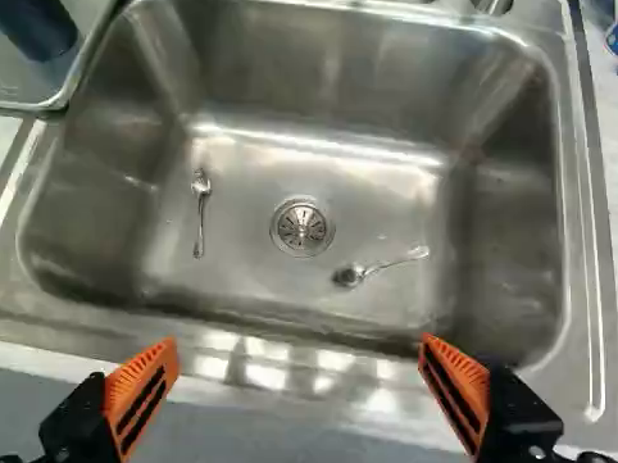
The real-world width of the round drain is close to 9.2 centimetres.
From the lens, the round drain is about 51.5 centimetres away.
